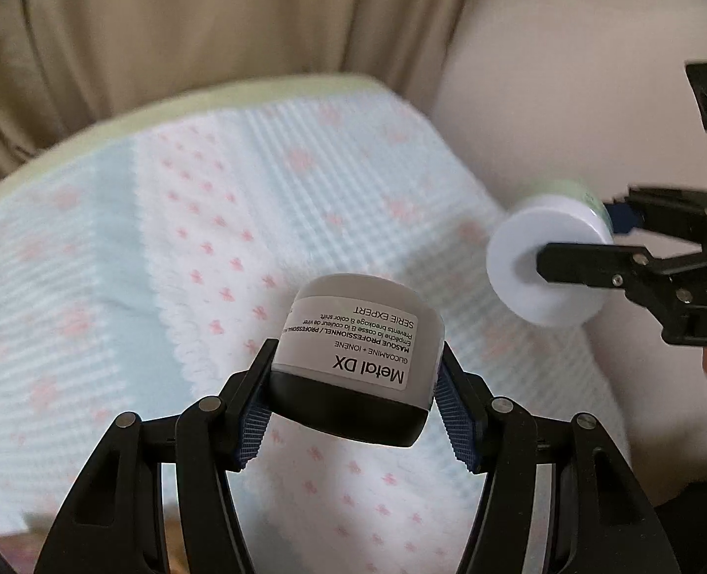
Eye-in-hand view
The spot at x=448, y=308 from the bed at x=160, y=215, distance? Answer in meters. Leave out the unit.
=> 0.385
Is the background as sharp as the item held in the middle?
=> No, the background is softer and blurrier than the item in the middle.
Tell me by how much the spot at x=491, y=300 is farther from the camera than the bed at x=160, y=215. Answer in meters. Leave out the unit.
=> 0.065
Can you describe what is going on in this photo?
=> Two black grippers are each holding a container above a surface covered with patterned fabric in pale blue, white and pink. Behind it are a brownish curtain and a plain pale wall.
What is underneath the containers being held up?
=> A patterned cloth in pale blue, white and pink lies beneath them.
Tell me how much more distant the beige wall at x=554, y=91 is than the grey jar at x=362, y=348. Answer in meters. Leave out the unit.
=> 0.301
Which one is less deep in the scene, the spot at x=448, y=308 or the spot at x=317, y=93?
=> spot at x=448, y=308
